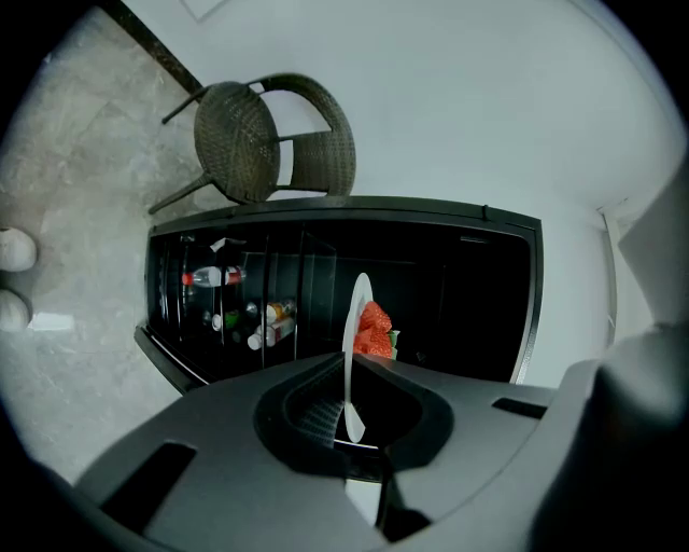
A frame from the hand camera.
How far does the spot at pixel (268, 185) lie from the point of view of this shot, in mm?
562 mm
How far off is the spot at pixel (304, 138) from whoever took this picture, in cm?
56.2 cm
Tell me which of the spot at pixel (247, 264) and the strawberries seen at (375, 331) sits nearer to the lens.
the strawberries seen at (375, 331)
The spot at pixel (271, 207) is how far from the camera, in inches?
9.0 in
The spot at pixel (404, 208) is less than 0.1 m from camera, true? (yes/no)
no
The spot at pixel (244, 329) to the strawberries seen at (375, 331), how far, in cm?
46.1 cm
